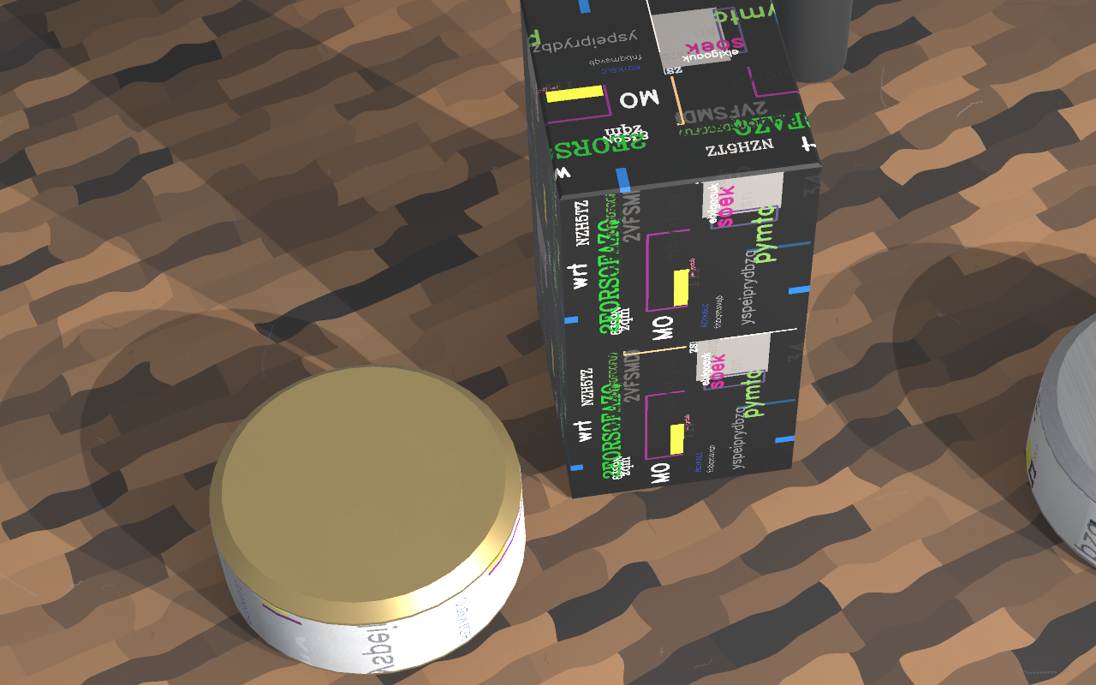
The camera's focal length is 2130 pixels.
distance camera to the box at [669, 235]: 526 mm
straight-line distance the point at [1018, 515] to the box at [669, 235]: 149 mm
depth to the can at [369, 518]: 568 mm
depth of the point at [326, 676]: 578 mm
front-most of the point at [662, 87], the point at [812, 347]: the point at [662, 87]
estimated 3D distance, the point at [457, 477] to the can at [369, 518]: 26 mm
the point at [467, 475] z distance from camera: 575 mm
